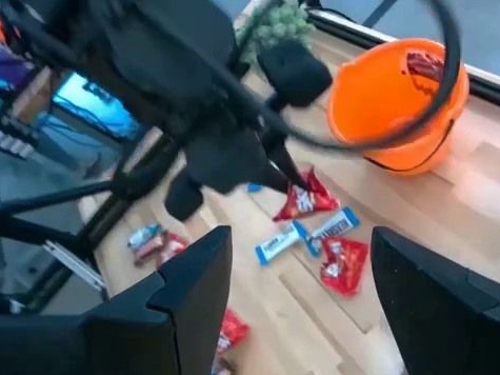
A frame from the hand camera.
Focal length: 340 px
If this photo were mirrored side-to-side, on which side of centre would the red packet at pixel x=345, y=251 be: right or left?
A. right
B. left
B
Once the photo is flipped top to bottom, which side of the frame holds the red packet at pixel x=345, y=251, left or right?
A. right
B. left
A
